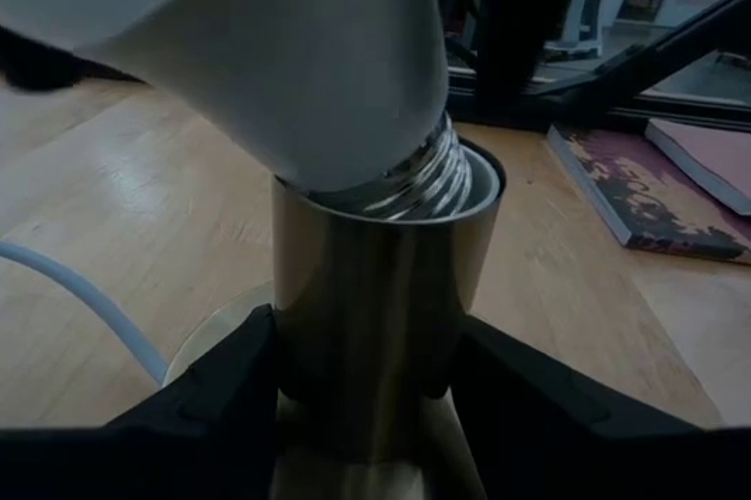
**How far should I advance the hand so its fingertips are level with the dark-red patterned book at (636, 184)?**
roughly 14.9 centimetres

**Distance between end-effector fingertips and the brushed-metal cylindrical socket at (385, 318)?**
roughly 3.7 centimetres

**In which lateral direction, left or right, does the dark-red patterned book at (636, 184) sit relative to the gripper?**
right

